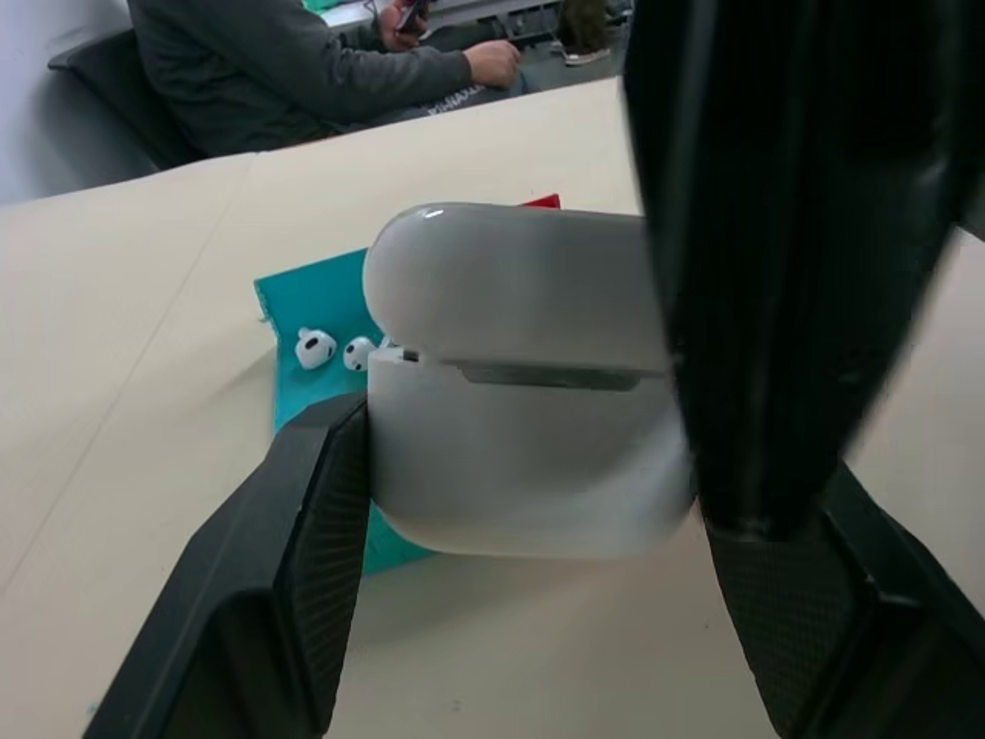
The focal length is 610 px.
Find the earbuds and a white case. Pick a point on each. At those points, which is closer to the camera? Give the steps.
Earbuds: at (328, 348), depth ≈ 28.2 cm
White case: at (524, 416), depth ≈ 8.3 cm
Depths: 8.3 < 28.2
Closer: white case
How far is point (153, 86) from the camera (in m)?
0.903
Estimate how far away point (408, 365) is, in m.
0.084
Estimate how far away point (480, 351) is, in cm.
7.8
